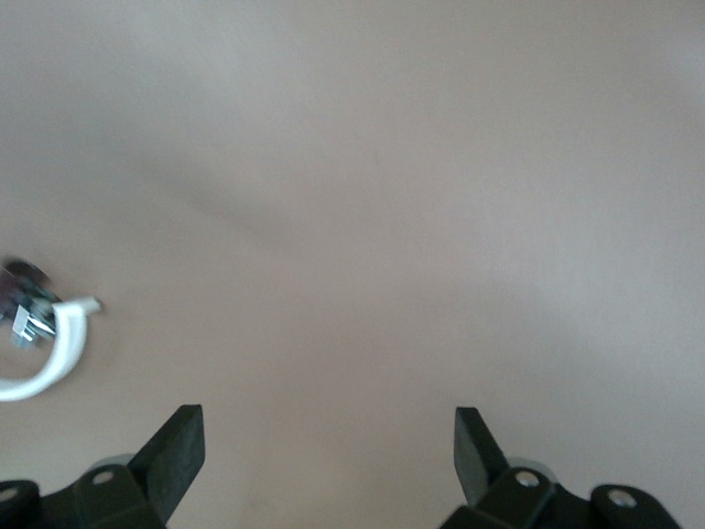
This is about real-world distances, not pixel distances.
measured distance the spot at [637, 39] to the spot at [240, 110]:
0.344 meters
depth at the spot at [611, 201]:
0.385 meters
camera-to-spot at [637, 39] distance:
0.357 meters
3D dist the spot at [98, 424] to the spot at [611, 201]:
0.556 meters
